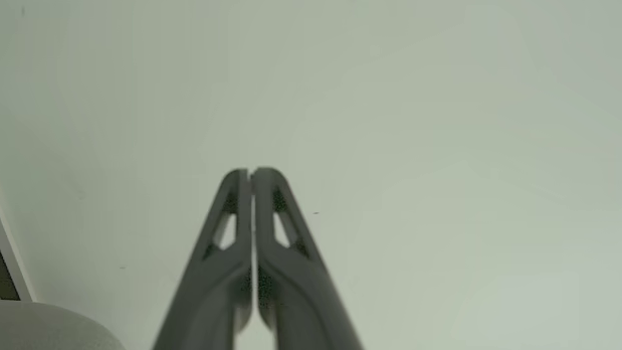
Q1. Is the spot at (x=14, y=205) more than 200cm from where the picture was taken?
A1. no

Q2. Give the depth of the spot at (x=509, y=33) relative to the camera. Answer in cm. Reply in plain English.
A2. From the viewpoint of this photo, the spot at (x=509, y=33) is 66.1cm away.

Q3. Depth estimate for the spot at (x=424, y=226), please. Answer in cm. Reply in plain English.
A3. Seen from the camera, the spot at (x=424, y=226) lies at a depth of 86.4cm.

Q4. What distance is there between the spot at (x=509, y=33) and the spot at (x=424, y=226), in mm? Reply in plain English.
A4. From the spot at (x=509, y=33) to the spot at (x=424, y=226) it is 344mm.

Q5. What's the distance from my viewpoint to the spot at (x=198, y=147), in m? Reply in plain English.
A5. Looking through the camera, the spot at (x=198, y=147) is about 0.730m away.

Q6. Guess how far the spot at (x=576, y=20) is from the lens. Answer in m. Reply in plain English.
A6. The range from the camera to the spot at (x=576, y=20) is 0.658m.

